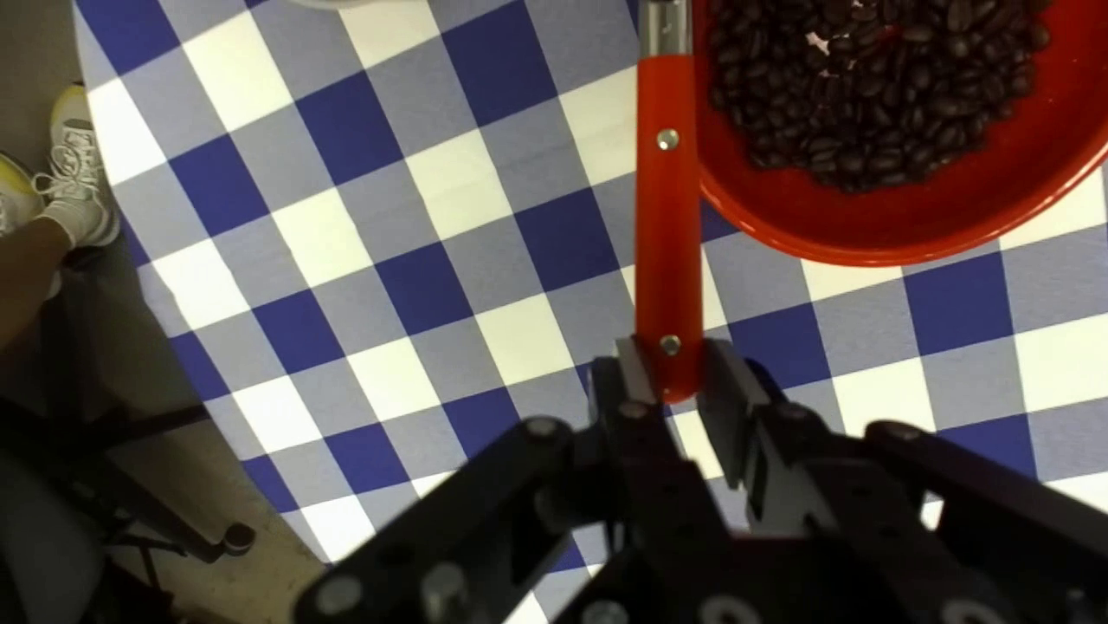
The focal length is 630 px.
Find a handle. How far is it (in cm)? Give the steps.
Location: (667, 178)
Endpoints: (636, 201), (698, 201)
Span in pixels = 698 − 636 = 62 px
Real span ≈ 1.6 cm
Distance from the camera = focal length × real span ÷ span in pixels = 630 × 1.6 ÷ 62 = 16.3 cm
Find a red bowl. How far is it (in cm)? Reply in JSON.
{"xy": [921, 222], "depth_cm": 24.7}
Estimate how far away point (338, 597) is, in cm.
8.0
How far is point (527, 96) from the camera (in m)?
0.290
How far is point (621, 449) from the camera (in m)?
0.115
